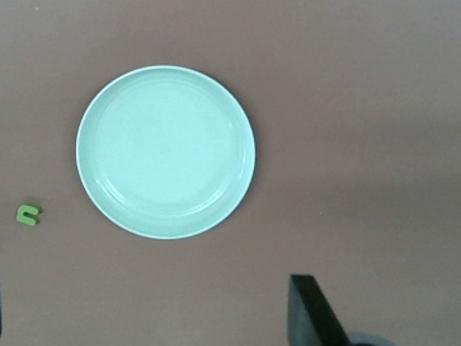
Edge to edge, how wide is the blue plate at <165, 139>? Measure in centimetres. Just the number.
19.8
